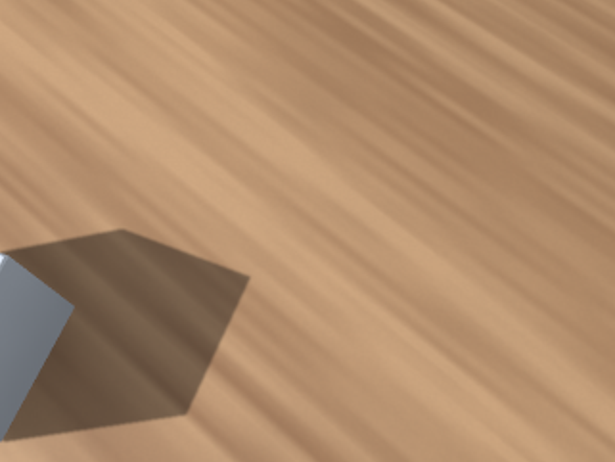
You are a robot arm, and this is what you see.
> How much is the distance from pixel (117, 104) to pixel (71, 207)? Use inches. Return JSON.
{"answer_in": 1}
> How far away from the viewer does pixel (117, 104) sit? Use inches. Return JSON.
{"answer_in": 7}
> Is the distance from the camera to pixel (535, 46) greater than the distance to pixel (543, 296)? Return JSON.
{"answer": true}
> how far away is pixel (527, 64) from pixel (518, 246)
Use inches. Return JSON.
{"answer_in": 2}
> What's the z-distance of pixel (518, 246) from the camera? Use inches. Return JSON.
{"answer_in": 6}
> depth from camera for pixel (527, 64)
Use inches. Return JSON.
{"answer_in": 6}
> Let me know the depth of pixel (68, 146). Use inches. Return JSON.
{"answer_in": 6}
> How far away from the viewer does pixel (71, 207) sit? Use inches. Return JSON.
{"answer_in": 6}
